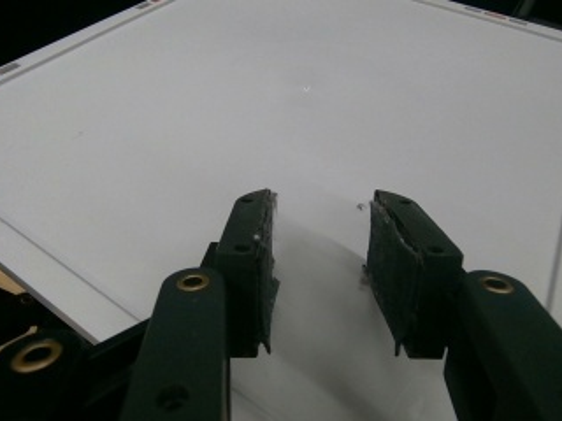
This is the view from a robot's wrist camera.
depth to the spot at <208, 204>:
12.9 cm.
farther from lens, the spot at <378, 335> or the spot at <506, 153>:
The spot at <506, 153>.
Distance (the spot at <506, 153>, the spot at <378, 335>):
10.1 cm.
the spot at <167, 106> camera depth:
16.1 cm.
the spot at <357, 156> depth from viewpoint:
14.5 cm.
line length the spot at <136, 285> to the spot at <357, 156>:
8.9 cm.
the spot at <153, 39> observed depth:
19.3 cm.
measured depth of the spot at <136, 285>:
10.8 cm.
